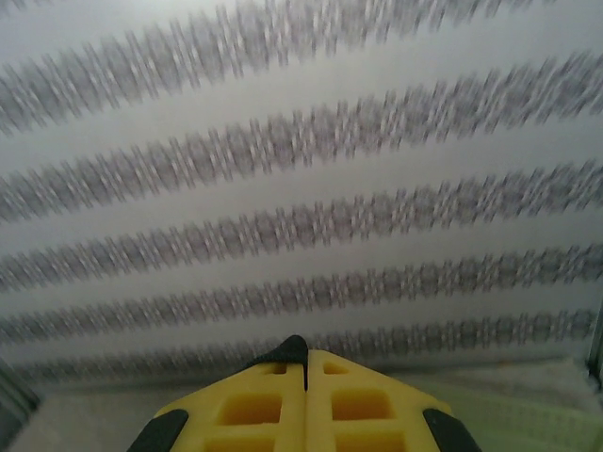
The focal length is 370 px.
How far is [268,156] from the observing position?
0.515 metres

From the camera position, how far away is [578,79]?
0.427 meters

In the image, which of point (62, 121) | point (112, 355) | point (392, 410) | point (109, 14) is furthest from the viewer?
point (112, 355)

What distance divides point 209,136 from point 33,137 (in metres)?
0.263

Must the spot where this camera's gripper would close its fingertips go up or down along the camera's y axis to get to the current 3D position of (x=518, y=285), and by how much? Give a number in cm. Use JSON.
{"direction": "down", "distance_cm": 5.4}

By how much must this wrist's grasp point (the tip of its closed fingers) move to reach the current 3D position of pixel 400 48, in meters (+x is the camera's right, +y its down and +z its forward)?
(0.115, -0.247, 0.336)

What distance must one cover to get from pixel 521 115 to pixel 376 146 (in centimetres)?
17.9

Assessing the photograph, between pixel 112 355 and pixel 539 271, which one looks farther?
pixel 112 355

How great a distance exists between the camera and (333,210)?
550 mm

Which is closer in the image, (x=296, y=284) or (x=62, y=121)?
(x=62, y=121)

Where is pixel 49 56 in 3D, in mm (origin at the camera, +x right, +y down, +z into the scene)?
(-323, -223, 470)

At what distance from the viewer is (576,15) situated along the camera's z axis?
0.396 metres

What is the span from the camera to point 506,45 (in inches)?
16.41

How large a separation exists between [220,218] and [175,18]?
10.77 inches

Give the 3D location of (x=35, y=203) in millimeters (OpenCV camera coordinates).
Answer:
(-428, -42, 590)

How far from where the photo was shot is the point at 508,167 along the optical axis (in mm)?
488

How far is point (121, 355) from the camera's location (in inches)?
30.31

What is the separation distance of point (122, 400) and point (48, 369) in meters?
0.187

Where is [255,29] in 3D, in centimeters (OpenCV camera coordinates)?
(-5.4, -23.6, 43.4)

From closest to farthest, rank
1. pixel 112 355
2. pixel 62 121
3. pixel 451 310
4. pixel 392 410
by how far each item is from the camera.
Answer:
pixel 392 410 < pixel 62 121 < pixel 451 310 < pixel 112 355

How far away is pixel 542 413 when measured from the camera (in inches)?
20.22

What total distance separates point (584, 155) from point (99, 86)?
2.088 ft

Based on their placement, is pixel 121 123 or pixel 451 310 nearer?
pixel 121 123

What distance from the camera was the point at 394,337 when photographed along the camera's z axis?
67.1 centimetres

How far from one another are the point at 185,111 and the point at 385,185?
11.44 inches

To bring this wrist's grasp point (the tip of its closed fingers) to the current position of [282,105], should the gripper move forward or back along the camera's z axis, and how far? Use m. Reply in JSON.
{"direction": "forward", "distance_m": 0.384}

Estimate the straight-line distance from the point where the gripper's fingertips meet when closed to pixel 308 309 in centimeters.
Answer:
57.1
